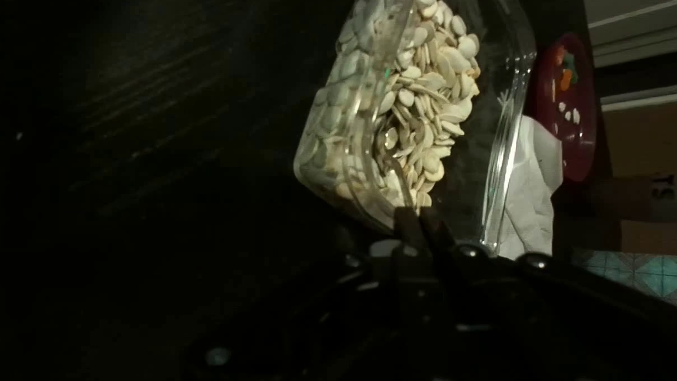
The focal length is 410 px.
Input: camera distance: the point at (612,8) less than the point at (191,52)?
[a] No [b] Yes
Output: [a] No
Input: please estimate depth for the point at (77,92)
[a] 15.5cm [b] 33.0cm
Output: [a] 15.5cm
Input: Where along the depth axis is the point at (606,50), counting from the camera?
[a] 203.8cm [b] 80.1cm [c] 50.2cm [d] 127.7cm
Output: [a] 203.8cm
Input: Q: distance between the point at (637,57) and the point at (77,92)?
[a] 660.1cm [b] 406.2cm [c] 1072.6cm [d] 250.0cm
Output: [d] 250.0cm
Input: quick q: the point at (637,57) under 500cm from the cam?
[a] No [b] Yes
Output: [b] Yes
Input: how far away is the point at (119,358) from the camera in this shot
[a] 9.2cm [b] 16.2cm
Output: [b] 16.2cm
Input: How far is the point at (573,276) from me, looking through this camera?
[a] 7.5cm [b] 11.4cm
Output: [b] 11.4cm
